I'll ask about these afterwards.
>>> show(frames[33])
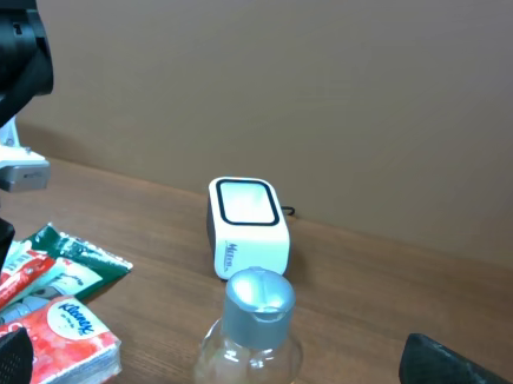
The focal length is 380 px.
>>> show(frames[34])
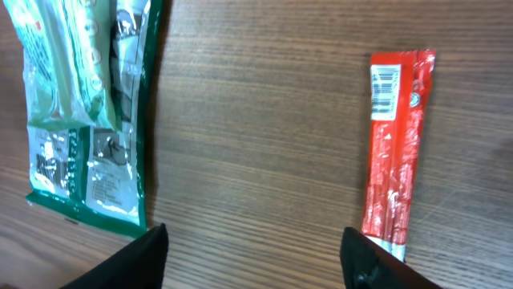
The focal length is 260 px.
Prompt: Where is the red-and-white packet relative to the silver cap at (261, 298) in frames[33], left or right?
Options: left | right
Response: left

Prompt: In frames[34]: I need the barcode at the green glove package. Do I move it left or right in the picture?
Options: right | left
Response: left

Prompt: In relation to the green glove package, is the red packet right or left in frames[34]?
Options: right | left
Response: right

